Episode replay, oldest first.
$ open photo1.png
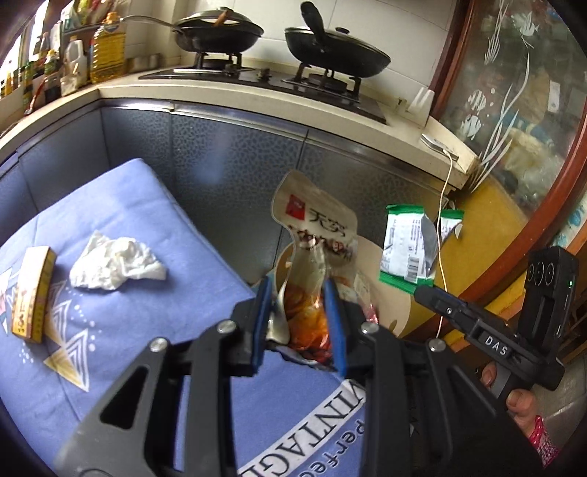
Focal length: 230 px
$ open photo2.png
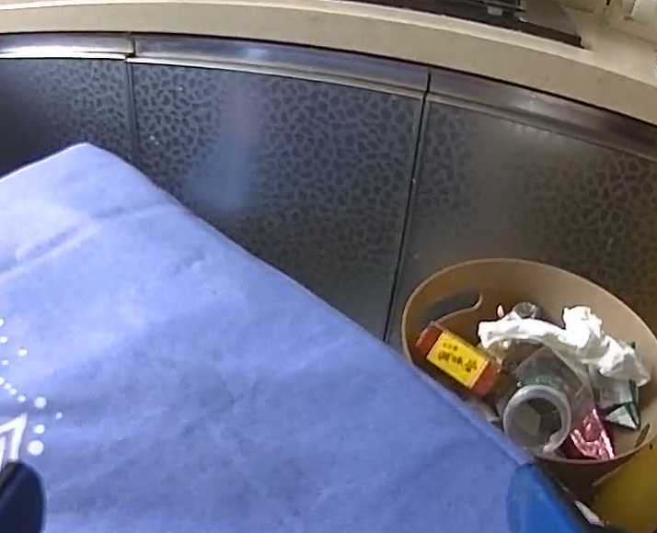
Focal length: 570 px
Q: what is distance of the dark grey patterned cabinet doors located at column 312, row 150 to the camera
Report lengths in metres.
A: That's 0.658 metres.
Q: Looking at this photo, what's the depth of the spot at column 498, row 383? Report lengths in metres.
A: Close to 0.379 metres.
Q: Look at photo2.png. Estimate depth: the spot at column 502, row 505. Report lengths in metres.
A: The camera is 0.243 metres from the spot at column 502, row 505.
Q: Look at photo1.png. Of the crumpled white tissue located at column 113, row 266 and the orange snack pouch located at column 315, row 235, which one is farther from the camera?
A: The more distant is the crumpled white tissue.
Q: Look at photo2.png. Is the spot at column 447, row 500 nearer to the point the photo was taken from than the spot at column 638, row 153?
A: Yes.
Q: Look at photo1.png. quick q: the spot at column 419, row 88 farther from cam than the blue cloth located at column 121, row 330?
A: Yes.
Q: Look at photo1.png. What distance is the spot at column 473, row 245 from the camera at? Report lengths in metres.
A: The depth is 0.364 metres.
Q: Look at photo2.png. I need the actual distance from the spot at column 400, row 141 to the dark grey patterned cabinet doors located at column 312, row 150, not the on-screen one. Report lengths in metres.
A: That's roughly 0.106 metres.
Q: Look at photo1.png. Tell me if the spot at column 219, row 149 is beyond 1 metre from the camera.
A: No.
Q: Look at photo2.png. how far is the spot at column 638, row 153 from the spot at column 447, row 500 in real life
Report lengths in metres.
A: It comes to 0.461 metres.
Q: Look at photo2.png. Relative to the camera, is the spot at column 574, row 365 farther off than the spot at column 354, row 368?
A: Yes.
